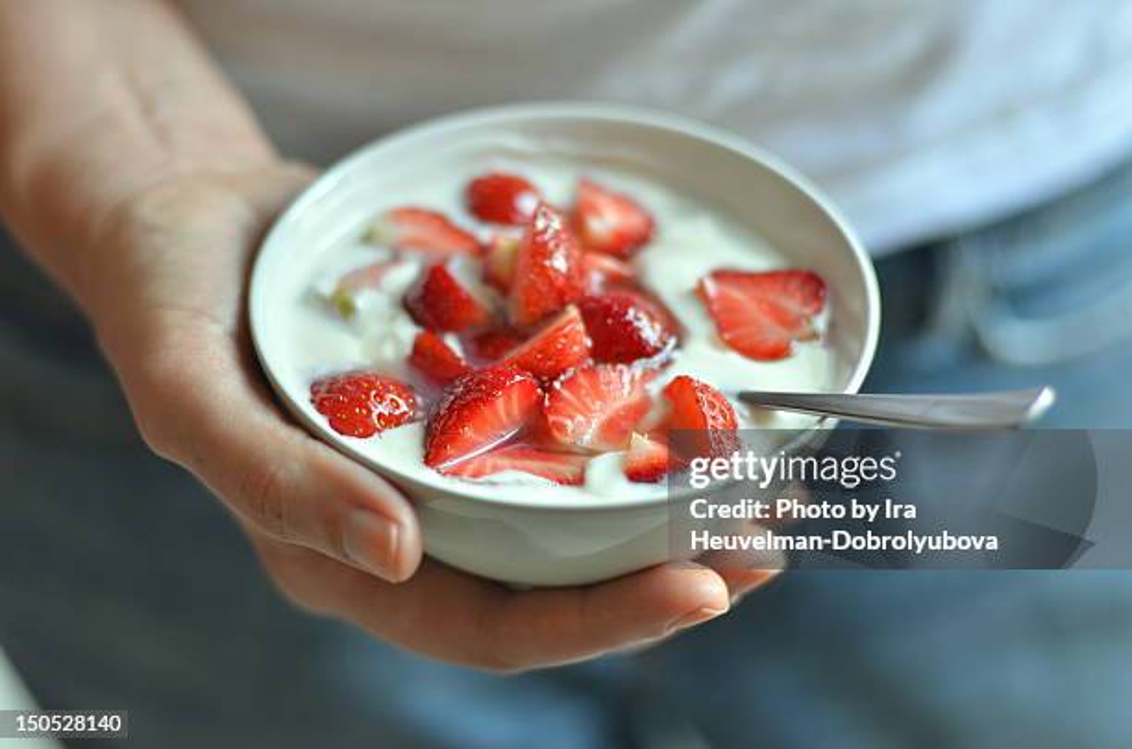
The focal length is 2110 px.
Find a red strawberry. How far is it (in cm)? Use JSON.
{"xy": [524, 463], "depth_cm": 45.5}
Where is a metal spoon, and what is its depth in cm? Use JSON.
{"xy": [916, 409], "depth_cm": 43.0}
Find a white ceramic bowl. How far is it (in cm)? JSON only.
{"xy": [572, 137], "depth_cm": 54.5}
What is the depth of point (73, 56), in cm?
54.9
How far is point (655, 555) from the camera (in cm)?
45.8
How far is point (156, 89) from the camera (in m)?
0.552
